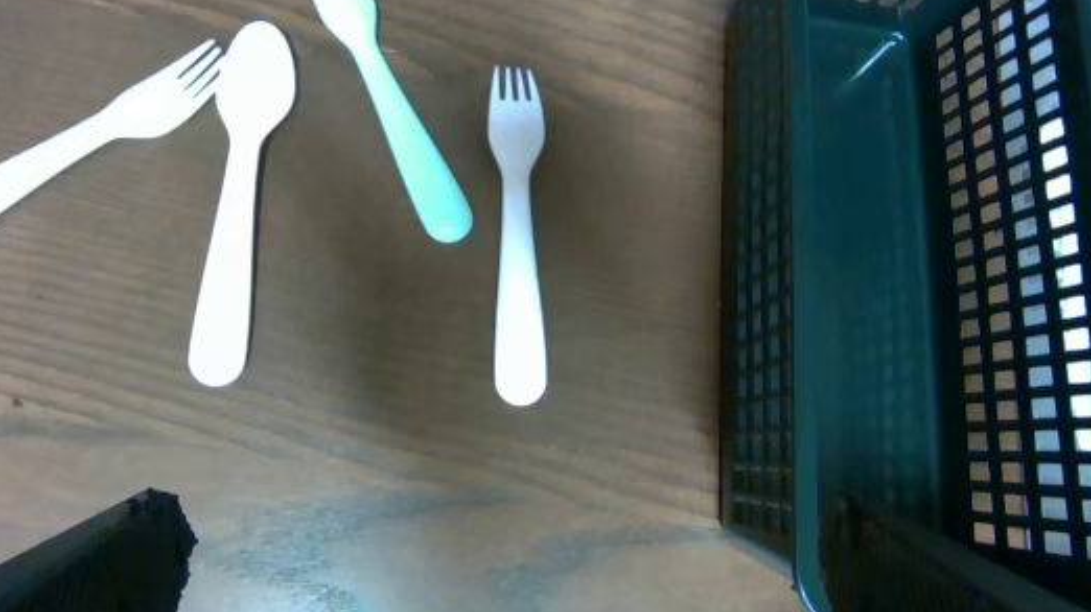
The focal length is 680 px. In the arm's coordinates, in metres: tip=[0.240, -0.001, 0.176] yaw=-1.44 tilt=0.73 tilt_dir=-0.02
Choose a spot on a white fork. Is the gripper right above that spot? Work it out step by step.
White fork: pixel (517, 126)
Spot straight below the gripper: (431, 493)
Offset right in the picture ≈ 0.035 m
Offset up in the picture ≈ 0.163 m
Picture right, in the arm's axes = (cos(yaw), sin(yaw)) = (cos(-1.44), sin(-1.44)) = (0.130, -0.991)
Picture up, in the arm's axes = (-sin(yaw), cos(yaw)) = (0.991, 0.130)
Move = offset right × picture right + offset up × picture up = 0.035 × (0.130, -0.991) + 0.163 × (0.991, 0.130) = (0.166, -0.013) m
Target = tip + move = (0.240, -0.001) + (0.166, -0.013) = (0.406, -0.014) m
Distance to move = √(0.166² + (-0.013)²) = 0.167 m
Lined up (within 0.02 m)? 0.167 ≥ 0.02, so no
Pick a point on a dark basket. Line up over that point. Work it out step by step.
Dark basket: pixel (935, 377)
Spot straight below the gripper: (431, 493)
Offset right in the picture ≈ 0.229 m
Offset up in the picture ≈ 0.051 m
Picture right, in the arm's axes = (cos(yaw), sin(yaw)) = (cos(-1.44), sin(-1.44)) = (0.130, -0.991)
Picture up, in the arm's axes = (-sin(yaw), cos(yaw)) = (0.991, 0.130)
Move = offset right × picture right + offset up × picture up = 0.229 × (0.130, -0.991) + 0.051 × (0.991, 0.130) = (0.080, -0.220) m
Target = tip + move = (0.240, -0.001) + (0.080, -0.220) = (0.320, -0.221) m
Distance to move = √(0.080² + (-0.220)²) = 0.234 m
Lined up already (within 0.02 m)? 0.234 ≥ 0.02, so no
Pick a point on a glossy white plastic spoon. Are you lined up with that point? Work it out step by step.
Glossy white plastic spoon: pixel (256, 84)
Spot straight below the gripper: (431, 493)
Offset right in the picture ≈ -0.085 m
Offset up in the picture ≈ 0.176 m
Picture right, in the arm's axes = (cos(yaw), sin(yaw)) = (cos(-1.44), sin(-1.44)) = (0.130, -0.991)
Picture up, in the arm's axes = (-sin(yaw), cos(yaw)) = (0.991, 0.130)
Move = offset right × picture right + offset up × picture up = -0.085 × (0.130, -0.991) + 0.176 × (0.991, 0.130) = (0.163, 0.107) m
Target = tip + move = (0.240, -0.001) + (0.163, 0.107) = (0.403, 0.106) m
Distance to move = √(0.163² + 0.107²) = 0.195 m
Lined up (within 0.02 m)? 0.195 ≥ 0.02, so no
